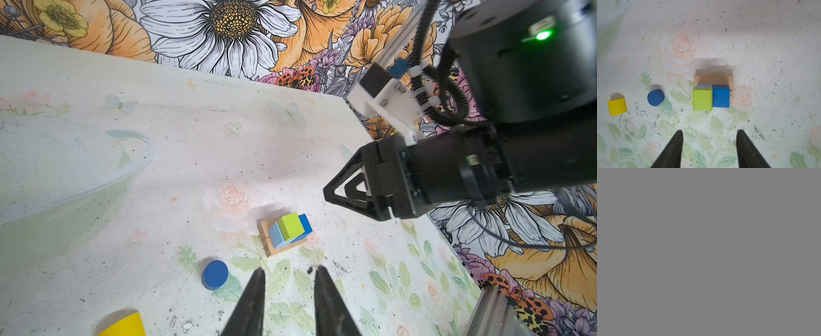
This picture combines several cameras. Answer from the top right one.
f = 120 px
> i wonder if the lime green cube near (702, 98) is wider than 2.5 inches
No.
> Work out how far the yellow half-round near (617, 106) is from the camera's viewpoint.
~9.8 inches.
